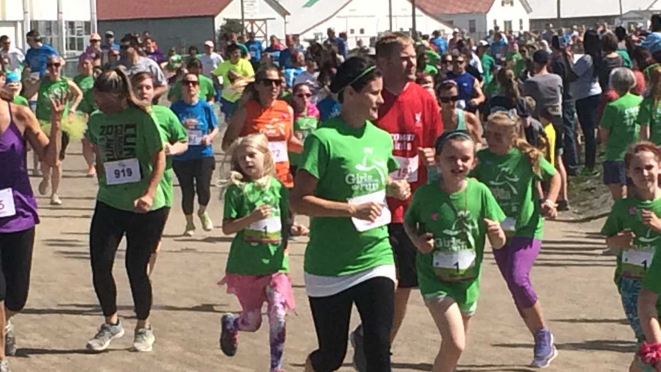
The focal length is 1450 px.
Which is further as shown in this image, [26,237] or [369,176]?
[26,237]

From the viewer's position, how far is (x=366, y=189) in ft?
22.4

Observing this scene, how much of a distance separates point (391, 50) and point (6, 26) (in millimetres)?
53222

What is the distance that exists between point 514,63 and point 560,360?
20.4 m

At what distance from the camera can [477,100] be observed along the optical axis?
17672 millimetres

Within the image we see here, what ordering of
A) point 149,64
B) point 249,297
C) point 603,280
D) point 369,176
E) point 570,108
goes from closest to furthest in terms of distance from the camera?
point 369,176 < point 249,297 < point 603,280 < point 149,64 < point 570,108

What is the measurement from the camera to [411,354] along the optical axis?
943 cm

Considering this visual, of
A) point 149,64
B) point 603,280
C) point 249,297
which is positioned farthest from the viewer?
point 149,64

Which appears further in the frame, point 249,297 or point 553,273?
point 553,273

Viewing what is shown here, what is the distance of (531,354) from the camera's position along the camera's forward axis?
9398 mm

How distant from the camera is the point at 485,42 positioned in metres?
38.8

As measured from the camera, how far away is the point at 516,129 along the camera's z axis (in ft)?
28.5

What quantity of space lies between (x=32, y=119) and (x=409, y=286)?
8.26 ft

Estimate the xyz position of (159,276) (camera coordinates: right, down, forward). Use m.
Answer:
(-1.54, 0.81, 13.02)

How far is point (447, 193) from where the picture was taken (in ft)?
24.6

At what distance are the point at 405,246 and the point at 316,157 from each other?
1489 mm

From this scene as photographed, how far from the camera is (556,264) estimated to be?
1380 centimetres

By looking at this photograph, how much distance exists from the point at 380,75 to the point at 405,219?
1013 millimetres

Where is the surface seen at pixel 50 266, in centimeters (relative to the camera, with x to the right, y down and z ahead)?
(-265, 76, 1373)

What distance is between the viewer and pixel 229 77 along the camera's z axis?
68.7 ft

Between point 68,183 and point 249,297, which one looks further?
point 68,183

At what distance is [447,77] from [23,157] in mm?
11264

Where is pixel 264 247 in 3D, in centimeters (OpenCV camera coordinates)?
(-39, 37, 865)
